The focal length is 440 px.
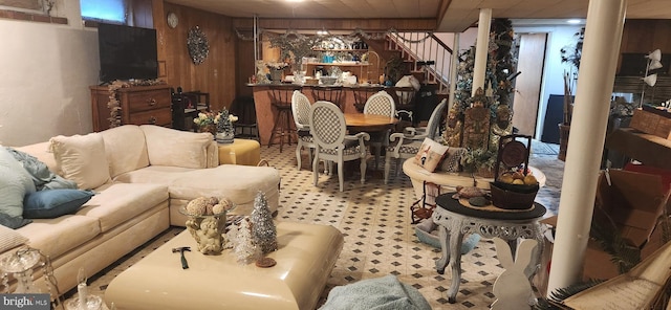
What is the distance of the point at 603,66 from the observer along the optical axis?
139 cm

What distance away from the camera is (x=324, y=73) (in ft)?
32.1

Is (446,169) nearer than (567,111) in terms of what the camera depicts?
Yes

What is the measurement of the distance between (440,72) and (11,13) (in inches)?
310

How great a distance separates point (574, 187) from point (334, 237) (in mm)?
1660

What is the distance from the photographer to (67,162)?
3225mm

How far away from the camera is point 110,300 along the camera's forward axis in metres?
2.25

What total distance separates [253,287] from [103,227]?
134 cm

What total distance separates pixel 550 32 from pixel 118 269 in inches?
332

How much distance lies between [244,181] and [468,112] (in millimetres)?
2042

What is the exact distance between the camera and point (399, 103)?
7.46 meters

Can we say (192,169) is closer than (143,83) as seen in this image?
Yes

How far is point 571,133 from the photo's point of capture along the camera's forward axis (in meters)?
1.48

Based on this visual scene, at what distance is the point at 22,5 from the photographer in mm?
4090

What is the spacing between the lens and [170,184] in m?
3.64

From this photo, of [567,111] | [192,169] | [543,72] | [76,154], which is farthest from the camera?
[543,72]

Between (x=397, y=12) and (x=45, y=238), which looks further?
(x=397, y=12)

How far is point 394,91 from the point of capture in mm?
7492

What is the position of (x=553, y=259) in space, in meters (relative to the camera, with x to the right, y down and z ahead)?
(0.76, 0.37, 1.53)

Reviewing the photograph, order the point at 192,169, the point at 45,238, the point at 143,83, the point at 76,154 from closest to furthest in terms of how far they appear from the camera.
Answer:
the point at 45,238 → the point at 76,154 → the point at 192,169 → the point at 143,83

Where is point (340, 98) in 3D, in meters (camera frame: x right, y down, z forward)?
(0.08, -0.98, 7.59)

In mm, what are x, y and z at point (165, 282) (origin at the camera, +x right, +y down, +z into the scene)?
(-866, 648, 2221)

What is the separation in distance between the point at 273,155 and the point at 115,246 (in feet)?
13.3
